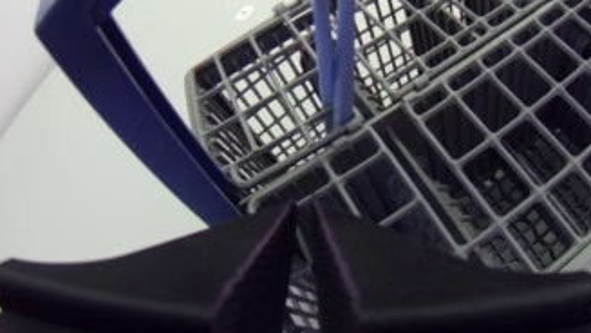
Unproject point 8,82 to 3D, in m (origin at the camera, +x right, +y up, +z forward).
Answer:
(-0.393, 0.097, 0.451)

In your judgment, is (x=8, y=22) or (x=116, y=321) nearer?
(x=116, y=321)

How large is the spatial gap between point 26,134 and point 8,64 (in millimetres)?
108

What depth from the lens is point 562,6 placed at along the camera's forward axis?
4.57 inches

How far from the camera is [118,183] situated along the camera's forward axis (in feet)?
1.083

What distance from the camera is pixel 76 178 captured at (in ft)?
1.164

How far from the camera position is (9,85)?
45.5 cm

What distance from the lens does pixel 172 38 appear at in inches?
15.73

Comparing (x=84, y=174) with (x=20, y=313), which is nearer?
(x=20, y=313)

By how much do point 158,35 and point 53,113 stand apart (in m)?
0.163

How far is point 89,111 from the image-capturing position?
0.397 metres

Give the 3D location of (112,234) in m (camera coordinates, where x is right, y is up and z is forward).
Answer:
(-0.147, -0.059, 0.306)

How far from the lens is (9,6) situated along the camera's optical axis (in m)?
0.409

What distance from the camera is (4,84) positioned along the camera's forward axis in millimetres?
448

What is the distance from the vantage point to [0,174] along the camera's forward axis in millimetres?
417

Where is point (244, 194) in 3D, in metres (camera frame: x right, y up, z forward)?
(-0.016, -0.009, 0.132)

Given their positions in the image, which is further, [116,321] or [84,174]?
[84,174]

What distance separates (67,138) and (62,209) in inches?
3.40

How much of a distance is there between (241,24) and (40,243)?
289mm

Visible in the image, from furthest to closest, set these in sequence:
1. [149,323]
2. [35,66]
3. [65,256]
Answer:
1. [35,66]
2. [65,256]
3. [149,323]

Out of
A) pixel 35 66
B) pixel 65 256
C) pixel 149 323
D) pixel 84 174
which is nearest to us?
pixel 149 323

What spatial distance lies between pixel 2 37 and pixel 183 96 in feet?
1.021

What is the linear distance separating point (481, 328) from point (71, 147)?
426mm
